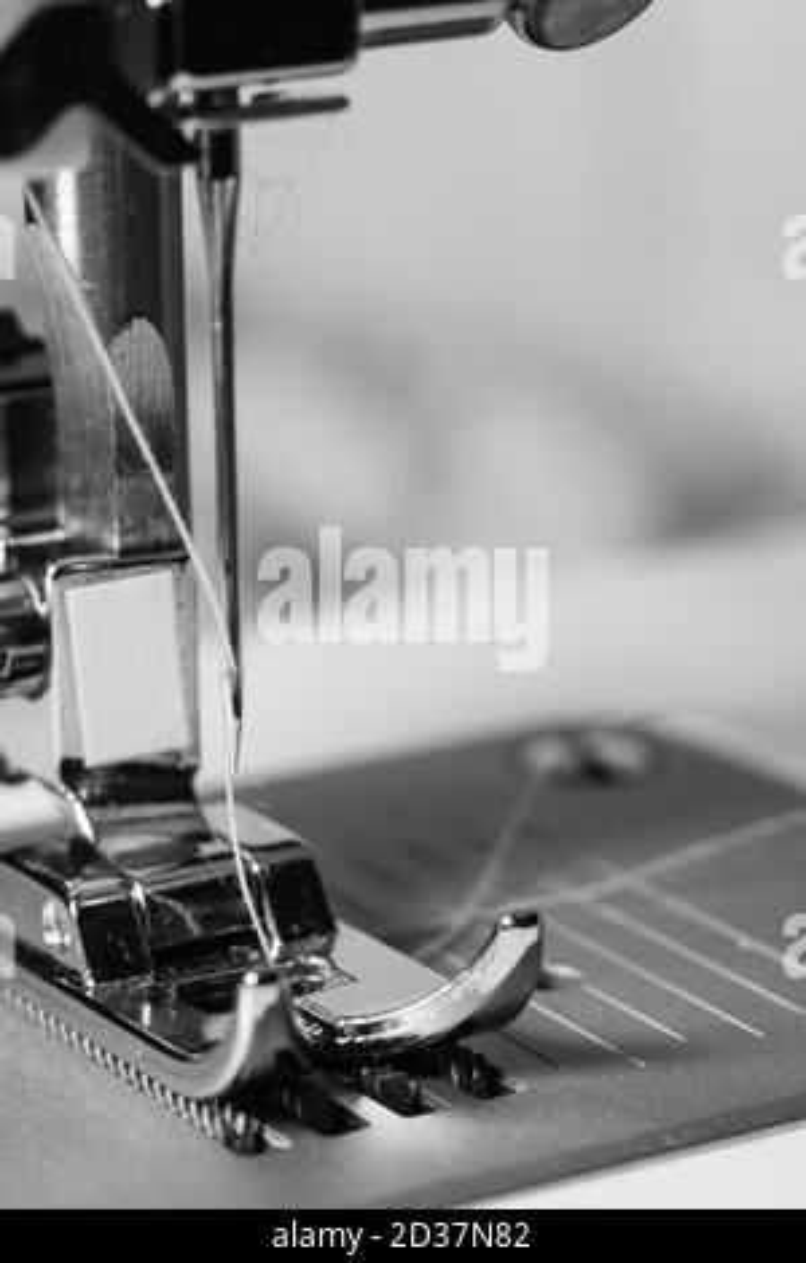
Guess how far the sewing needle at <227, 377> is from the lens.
Approximately 23.5 cm.

